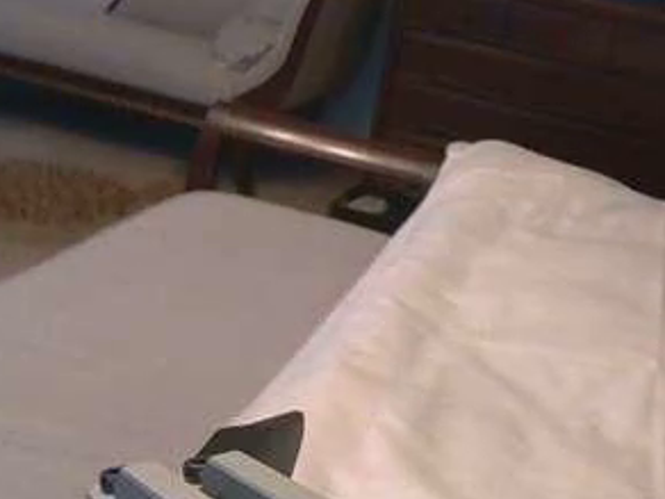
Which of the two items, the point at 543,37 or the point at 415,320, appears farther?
the point at 543,37

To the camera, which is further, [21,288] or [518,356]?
[21,288]

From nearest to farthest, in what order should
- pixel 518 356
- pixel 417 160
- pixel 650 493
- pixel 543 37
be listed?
pixel 650 493 → pixel 518 356 → pixel 417 160 → pixel 543 37

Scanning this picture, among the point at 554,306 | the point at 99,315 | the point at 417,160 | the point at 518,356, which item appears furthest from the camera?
the point at 417,160

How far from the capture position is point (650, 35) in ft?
9.06

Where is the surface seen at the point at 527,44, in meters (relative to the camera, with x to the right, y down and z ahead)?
(0.643, -0.679, 2.893)

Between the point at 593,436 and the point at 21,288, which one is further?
the point at 21,288

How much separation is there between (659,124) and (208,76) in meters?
1.50

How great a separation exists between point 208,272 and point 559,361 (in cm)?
66.2

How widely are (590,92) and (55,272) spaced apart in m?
2.08

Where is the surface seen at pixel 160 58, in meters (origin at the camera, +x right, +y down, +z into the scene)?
(-0.569, -0.647, 3.115)

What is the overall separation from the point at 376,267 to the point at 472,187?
1.006 ft

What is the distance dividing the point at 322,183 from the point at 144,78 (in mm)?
710

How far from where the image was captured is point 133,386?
100.7cm

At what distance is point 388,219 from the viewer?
2.97 m

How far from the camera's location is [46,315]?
3.744ft

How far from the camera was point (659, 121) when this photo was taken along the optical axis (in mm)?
2829

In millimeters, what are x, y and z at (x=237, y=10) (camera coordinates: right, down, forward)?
(-363, -943, 3589)

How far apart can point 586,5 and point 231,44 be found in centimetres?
123.8

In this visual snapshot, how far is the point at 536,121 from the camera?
2.95m

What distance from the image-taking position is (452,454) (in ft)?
2.10

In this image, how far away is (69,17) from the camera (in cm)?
342.4

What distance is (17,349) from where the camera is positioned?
3.452 ft
